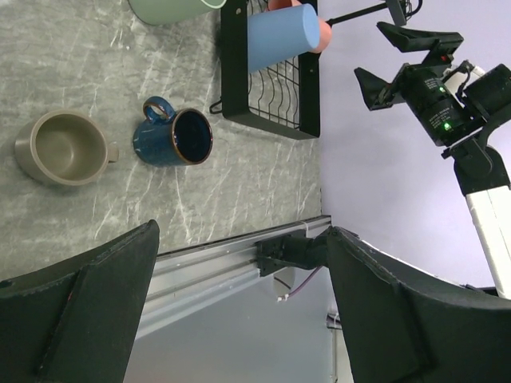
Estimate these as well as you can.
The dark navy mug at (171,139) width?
8.9 centimetres
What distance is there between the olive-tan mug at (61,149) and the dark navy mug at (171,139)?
10.6 centimetres
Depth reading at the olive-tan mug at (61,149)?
30.4 centimetres
